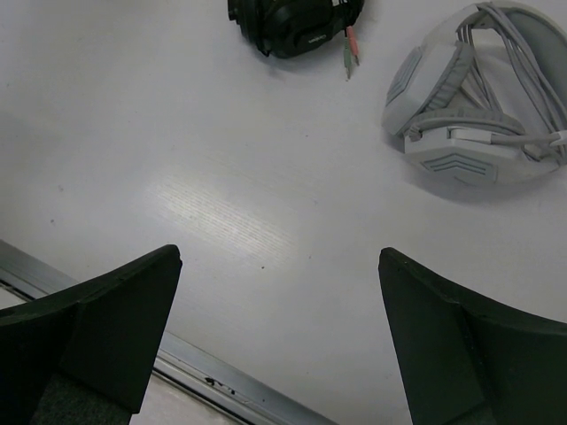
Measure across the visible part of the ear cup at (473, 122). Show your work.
True size ≈ 9.1 cm
Endpoints: (411, 125), (517, 120)
Size in pixels = sqrt((517 - 411)^2 + (125 - 120)^2) = 106 px
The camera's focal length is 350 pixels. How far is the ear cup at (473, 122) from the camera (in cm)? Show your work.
Distance = focal length * true size / size in pixels = 350 * 9.1 / 106 = 30.0 cm
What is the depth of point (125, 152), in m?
0.422
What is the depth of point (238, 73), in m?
0.440
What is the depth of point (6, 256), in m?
0.400
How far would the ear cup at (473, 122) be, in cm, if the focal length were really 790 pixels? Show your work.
Distance = focal length * true size / size in pixels = 790 * 9.1 / 106 = 67.8 cm
